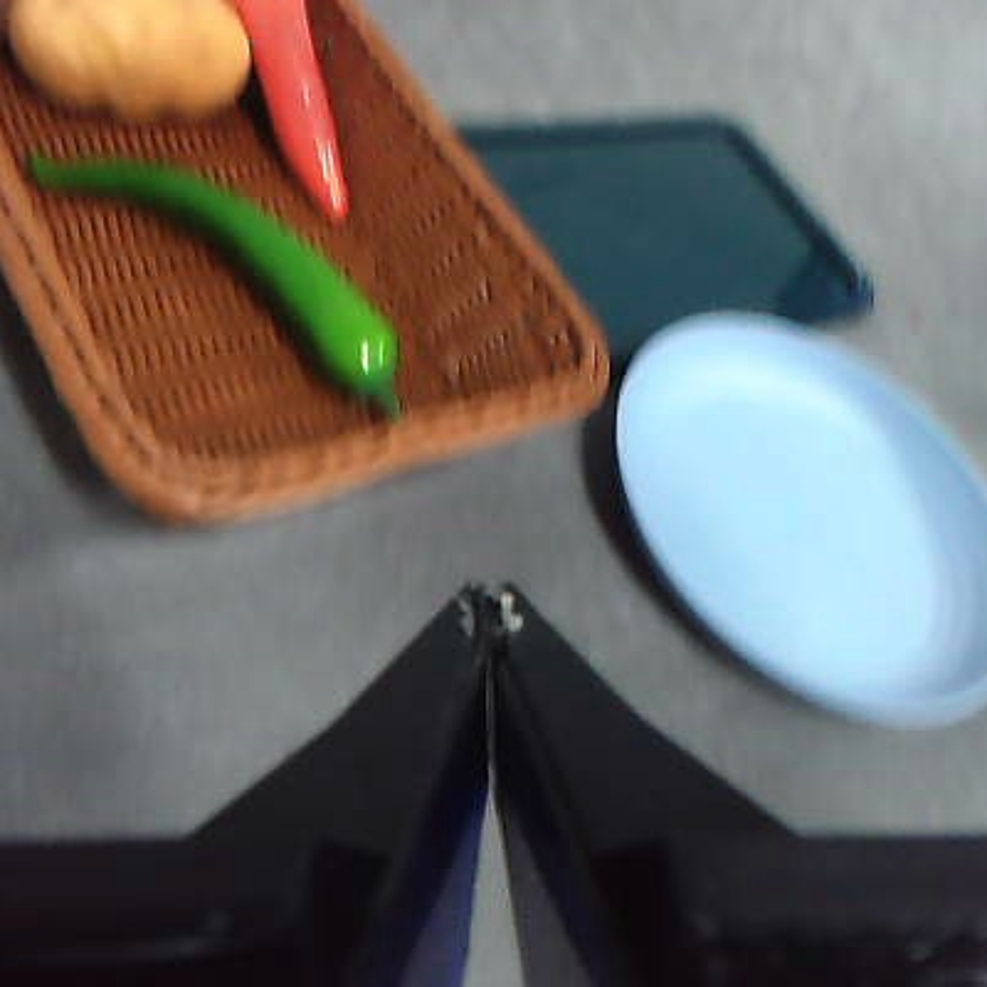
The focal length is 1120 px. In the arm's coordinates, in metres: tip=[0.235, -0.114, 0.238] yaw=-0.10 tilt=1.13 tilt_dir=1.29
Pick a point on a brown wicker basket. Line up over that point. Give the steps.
Brown wicker basket: pixel (154, 359)
Spot straight below the gripper: below the picture
Gap right in the picture ≈ -0.054 m
Gap up in the picture ≈ 0.214 m
Picture right, in the arm's axes = (cos(yaw), sin(yaw)) = (cos(-0.10), sin(-0.10)) = (0.995, -0.100)
Picture up, in the arm's axes = (-sin(yaw), cos(yaw)) = (0.100, 0.995)
Move = gap right · picture right + gap up · picture up = -0.054 · (0.995, -0.100) + 0.214 · (0.100, 0.995) = (-0.032, 0.218) m
New position = tip + move = (0.235, -0.114) + (-0.032, 0.218) = (0.203, 0.104) m
Length of the move = √((-0.032)² + 0.218²) = 0.220 m
Lined up to begin with (within 0.02 m)? 0.220 ≥ 0.02, so no
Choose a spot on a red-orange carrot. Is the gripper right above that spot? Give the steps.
Red-orange carrot: pixel (280, 43)
Spot straight below the gripper: below the picture
Gap right in the picture ≈ -0.036 m
Gap up in the picture ≈ 0.360 m
Picture right, in the arm's axes = (cos(yaw), sin(yaw)) = (cos(-0.10), sin(-0.10)) = (0.995, -0.100)
Picture up, in the arm's axes = (-sin(yaw), cos(yaw)) = (0.100, 0.995)
Move = gap right · picture right + gap up · picture up = -0.036 · (0.995, -0.100) + 0.360 · (0.100, 0.995) = (0.000, 0.362) m
New position = tip + move = (0.235, -0.114) + (0.000, 0.362) = (0.235, 0.248) m
Length of the move = √(0.000² + 0.362²) = 0.362 m
Lined up (within 0.02 m)? 0.362 ≥ 0.02, so no
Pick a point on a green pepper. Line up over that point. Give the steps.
Green pepper: pixel (243, 255)
Spot straight below the gripper: below the picture
Gap right in the picture ≈ -0.032 m
Gap up in the picture ≈ 0.256 m
Picture right, in the arm's axes = (cos(yaw), sin(yaw)) = (cos(-0.10), sin(-0.10)) = (0.995, -0.100)
Picture up, in the arm's axes = (-sin(yaw), cos(yaw)) = (0.100, 0.995)
Move = gap right · picture right + gap up · picture up = -0.032 · (0.995, -0.100) + 0.256 · (0.100, 0.995) = (-0.006, 0.258) m
New position = tip + move = (0.235, -0.114) + (-0.006, 0.258) = (0.229, 0.144) m
Length of the move = √((-0.006)² + 0.258²) = 0.258 m
Lined up to begin with (within 0.02 m)? 0.258 ≥ 0.02, so no
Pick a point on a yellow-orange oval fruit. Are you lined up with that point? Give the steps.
Yellow-orange oval fruit: pixel (129, 33)
Spot straight below the gripper: below the picture
Gap right in the picture ≈ -0.092 m
Gap up in the picture ≈ 0.324 m
Picture right, in the arm's axes = (cos(yaw), sin(yaw)) = (cos(-0.10), sin(-0.10)) = (0.995, -0.100)
Picture up, in the arm's axes = (-sin(yaw), cos(yaw)) = (0.100, 0.995)
Move = gap right · picture right + gap up · picture up = -0.092 · (0.995, -0.100) + 0.324 · (0.100, 0.995) = (-0.059, 0.332) m
New position = tip + move = (0.235, -0.114) + (-0.059, 0.332) = (0.176, 0.218) m
Length of the move = √((-0.059)² + 0.332²) = 0.337 m
Lined up (within 0.02 m)? 0.337 ≥ 0.02, so no
